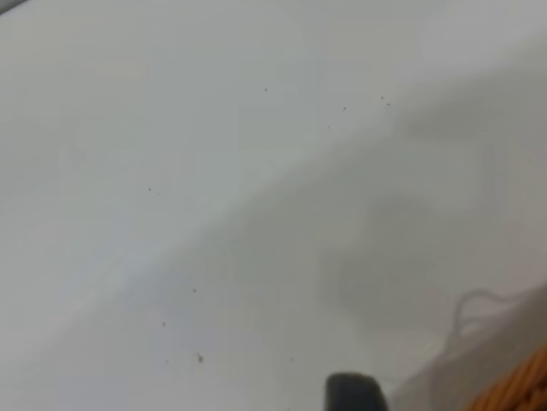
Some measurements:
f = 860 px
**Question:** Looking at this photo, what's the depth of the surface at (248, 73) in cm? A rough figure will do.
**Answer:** 41

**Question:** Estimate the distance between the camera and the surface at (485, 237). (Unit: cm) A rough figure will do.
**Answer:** 40

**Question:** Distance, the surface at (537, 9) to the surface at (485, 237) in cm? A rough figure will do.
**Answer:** 13

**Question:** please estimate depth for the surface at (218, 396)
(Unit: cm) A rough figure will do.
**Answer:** 36

